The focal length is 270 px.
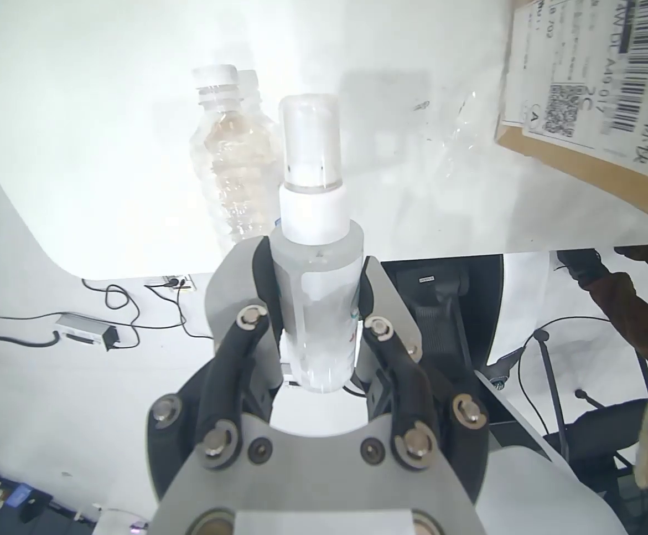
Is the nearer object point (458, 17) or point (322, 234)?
point (322, 234)

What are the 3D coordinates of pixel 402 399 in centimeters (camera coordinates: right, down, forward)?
(2.1, 3.5, 7.0)

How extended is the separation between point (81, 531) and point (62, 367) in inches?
130.22

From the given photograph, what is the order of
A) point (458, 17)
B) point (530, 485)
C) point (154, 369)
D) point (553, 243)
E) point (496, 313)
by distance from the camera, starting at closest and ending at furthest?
point (458, 17)
point (553, 243)
point (530, 485)
point (496, 313)
point (154, 369)

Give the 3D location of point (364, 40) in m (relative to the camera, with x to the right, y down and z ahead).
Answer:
(0.030, -0.168, 0.186)

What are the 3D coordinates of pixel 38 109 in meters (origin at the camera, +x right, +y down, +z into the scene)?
(-0.258, -0.142, 0.208)

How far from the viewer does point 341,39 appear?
0.19m

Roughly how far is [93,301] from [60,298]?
17.2cm

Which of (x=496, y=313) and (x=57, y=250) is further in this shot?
(x=496, y=313)

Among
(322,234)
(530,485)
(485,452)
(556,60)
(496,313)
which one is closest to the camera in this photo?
(485,452)

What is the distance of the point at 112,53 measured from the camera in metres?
0.19

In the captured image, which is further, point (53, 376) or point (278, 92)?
point (53, 376)

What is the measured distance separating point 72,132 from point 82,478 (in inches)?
143.49

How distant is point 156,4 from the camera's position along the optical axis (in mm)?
172

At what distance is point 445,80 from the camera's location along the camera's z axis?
0.20 meters

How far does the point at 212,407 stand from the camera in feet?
0.21

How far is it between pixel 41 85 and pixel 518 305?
96.2 centimetres

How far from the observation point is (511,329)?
750 mm

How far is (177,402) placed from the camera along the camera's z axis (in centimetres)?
7.0

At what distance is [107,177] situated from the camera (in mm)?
246

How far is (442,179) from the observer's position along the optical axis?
245 mm

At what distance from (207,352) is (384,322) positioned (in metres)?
1.47

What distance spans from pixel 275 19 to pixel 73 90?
18.3cm
